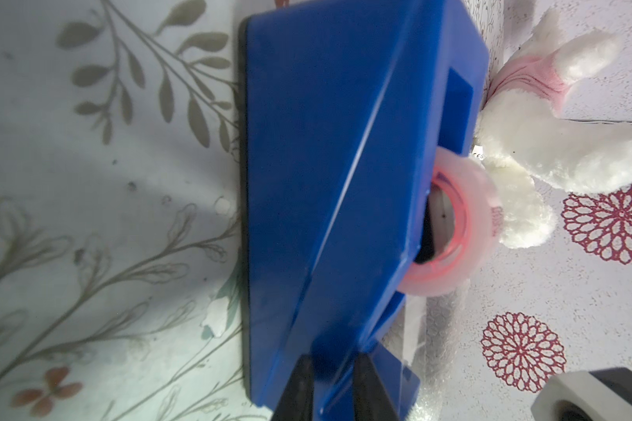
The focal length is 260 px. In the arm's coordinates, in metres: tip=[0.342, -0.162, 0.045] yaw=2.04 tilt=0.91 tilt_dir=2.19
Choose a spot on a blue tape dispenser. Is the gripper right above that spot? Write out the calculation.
Blue tape dispenser: at (325, 167)
Spot straight below the gripper: (336, 365)
Error right in the image ≈ 0.000 m
Error up in the image ≈ 0.067 m
Image right, in the arm's axes = (cos(yaw), sin(yaw)) = (cos(2.04), sin(2.04)) = (-0.452, 0.892)
Image up, in the arm's axes = (-sin(yaw), cos(yaw)) = (-0.892, -0.452)
Move = error right × image right + error up × image up = 0.000 × (-0.452, 0.892) + 0.067 × (-0.892, -0.452) = (-0.060, -0.030) m
Goal = tip + move = (0.342, -0.162) + (-0.060, -0.030) = (0.282, -0.192) m
Length of the move = √((-0.060)² + (-0.030)²) = 0.067 m
Lined up (within 0.02 m)? 0.067 ≥ 0.02, so no
